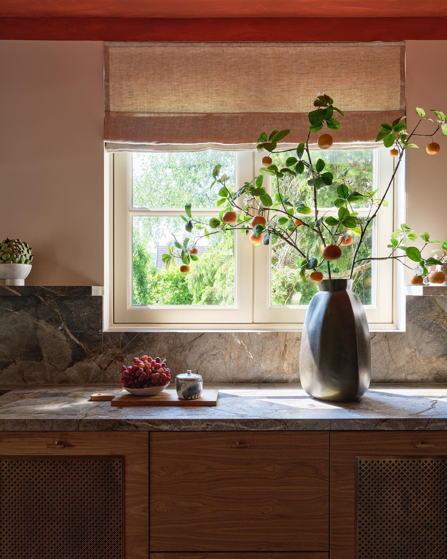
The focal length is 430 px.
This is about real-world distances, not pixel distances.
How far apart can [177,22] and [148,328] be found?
5.05 feet

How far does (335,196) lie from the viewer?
2.23 m

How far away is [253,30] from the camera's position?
2143 millimetres

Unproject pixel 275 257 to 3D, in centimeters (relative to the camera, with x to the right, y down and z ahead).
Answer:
(27, -12, 224)

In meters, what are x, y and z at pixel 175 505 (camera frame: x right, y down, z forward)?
(-0.17, 0.79, 1.50)

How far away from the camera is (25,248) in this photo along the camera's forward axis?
6.48 ft

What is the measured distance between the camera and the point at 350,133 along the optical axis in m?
2.11

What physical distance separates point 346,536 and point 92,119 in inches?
82.5

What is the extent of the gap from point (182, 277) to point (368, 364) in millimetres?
1012

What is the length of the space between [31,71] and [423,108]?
195 cm

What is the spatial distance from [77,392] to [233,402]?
0.72m

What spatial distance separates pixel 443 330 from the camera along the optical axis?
2.11 m

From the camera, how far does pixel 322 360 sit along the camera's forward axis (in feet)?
5.66

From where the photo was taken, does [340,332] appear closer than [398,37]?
Yes

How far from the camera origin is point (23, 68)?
212cm

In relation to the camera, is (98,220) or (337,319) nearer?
(337,319)

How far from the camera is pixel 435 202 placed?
2.13 meters

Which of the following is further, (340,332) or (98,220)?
(98,220)

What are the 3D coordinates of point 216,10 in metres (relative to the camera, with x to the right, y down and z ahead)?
(-0.03, -1.30, 2.08)

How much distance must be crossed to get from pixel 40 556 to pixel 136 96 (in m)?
1.99

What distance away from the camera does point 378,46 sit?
2.13m
